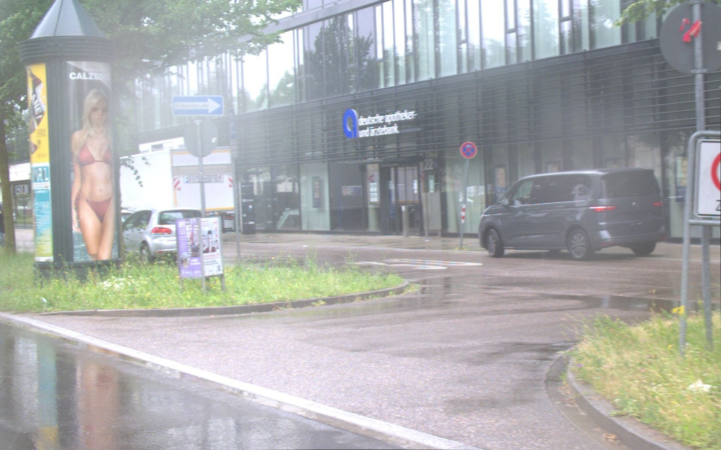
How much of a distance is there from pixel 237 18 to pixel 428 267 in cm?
669

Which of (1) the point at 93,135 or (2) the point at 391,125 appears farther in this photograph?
(2) the point at 391,125

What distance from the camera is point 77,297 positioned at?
61.5ft

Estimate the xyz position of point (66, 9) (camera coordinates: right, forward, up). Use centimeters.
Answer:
(-574, 2533, 413)

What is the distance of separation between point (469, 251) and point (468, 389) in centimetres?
2252

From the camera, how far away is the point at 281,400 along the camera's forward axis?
10.1m

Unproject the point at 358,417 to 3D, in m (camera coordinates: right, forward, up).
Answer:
(0.00, 9.29, -1.41)

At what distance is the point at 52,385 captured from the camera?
869 inches

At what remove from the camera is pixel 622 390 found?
366 inches

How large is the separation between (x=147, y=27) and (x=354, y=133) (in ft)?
63.6

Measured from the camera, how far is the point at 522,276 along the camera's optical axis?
24.3m

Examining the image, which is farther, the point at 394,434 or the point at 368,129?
the point at 368,129

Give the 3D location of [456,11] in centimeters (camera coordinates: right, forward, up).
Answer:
(311, 4077, 658)

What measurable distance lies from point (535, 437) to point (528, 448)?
0.48 metres

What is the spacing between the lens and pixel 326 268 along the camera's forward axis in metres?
21.4

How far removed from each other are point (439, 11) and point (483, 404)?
3266 centimetres

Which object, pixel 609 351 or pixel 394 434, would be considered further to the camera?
pixel 609 351

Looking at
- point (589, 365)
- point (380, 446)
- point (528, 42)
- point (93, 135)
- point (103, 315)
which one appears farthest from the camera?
point (528, 42)

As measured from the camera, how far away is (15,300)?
64.8 feet

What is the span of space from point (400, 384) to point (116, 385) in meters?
12.4

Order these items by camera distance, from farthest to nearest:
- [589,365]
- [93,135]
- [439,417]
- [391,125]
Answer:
[391,125], [93,135], [589,365], [439,417]

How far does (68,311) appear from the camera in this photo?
17861mm

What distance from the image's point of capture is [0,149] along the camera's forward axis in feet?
127
